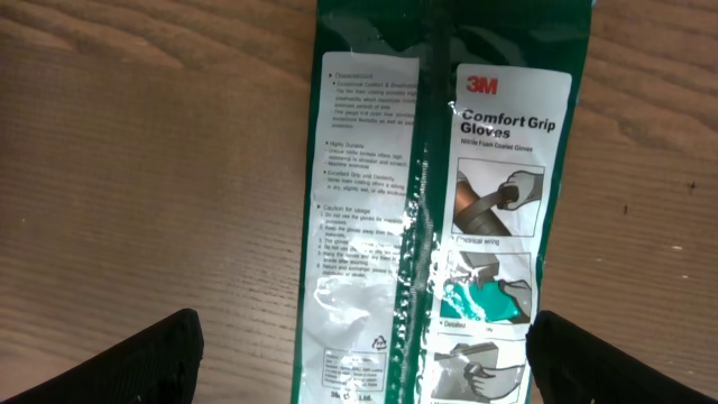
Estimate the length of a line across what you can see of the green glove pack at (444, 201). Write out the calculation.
Physical span ≈ 13.3 cm
Endpoints: (307, 193), (553, 208)
Apparent span = sqrt((553 - 307)^2 + (208 - 193)^2) = 246 px
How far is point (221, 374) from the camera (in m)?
0.22
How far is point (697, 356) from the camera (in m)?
0.21
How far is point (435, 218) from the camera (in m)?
0.19
